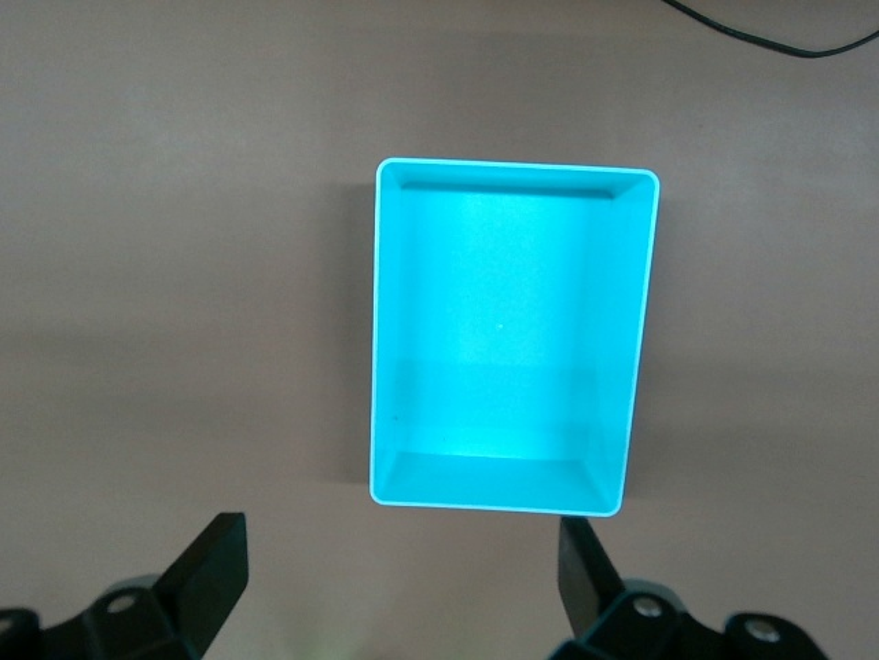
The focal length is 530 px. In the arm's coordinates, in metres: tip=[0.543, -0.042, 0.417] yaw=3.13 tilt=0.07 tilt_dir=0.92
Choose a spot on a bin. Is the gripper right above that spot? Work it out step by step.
Bin: pixel (515, 168)
Going straight down, the gripper lands at: (444, 323)
Error right in the image ~ 0.063 m
Error up in the image ~ 0.145 m
Image right, in the arm's axes = (cos(yaw), sin(yaw)) = (cos(3.13), sin(3.13)) = (-1.000, 0.012)
Image up, in the arm's axes = (-sin(yaw), cos(yaw)) = (-0.012, -1.000)
Move = error right * image right + error up * image up = 0.063 * (-1.000, 0.012) + 0.145 * (-0.012, -1.000) = (-0.065, -0.144) m
Goal = tip + move = (0.543, -0.042) + (-0.065, -0.144) = (0.478, -0.186) m
Distance to move = sqrt((-0.065)**2 + (-0.144)**2) = 0.158 m
Lined up (within 0.02 m)? 0.158 >= 0.02, so no
